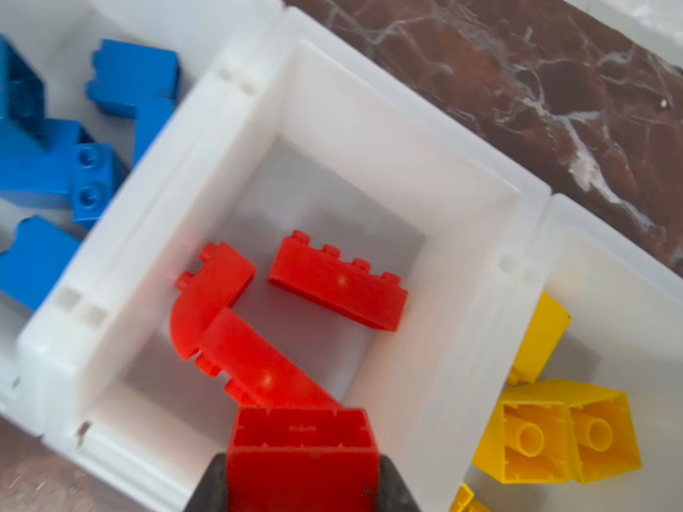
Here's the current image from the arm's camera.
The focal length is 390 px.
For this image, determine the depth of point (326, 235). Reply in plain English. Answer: Somewhere near 0.214 m.
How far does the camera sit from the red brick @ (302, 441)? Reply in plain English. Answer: The depth is 0.087 m.
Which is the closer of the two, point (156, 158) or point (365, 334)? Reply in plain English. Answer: That's point (156, 158).
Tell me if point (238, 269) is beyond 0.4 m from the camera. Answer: No
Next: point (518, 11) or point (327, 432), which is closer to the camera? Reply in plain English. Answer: Point (327, 432) is nearer the lens.
